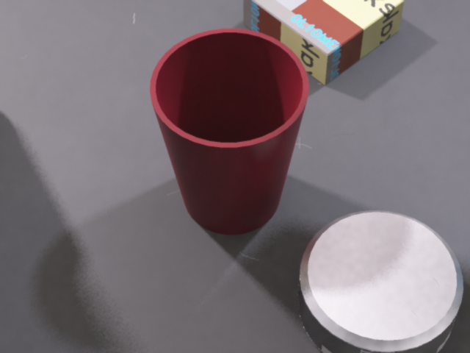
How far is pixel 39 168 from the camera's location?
0.59 m

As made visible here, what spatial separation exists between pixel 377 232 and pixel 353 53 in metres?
0.15

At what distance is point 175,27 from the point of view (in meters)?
0.67

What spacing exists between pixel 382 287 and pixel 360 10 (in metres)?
0.21

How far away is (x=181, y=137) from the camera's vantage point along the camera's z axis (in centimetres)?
48.5

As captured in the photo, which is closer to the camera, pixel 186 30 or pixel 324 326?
pixel 324 326

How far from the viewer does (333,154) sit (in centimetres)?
59.8

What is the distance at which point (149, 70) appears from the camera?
0.64 metres

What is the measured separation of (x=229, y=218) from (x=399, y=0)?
199mm

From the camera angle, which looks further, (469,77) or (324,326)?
(469,77)

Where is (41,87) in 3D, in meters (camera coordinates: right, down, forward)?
(-0.125, -0.057, 0.633)

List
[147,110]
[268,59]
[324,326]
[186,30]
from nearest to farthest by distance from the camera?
[324,326] → [268,59] → [147,110] → [186,30]

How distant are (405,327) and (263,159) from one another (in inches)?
4.34

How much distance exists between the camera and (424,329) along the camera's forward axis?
0.49 metres

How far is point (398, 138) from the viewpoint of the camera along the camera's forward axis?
605 millimetres

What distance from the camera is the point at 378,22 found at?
2.068 feet

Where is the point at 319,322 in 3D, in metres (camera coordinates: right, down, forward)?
(0.043, 0.074, 0.496)
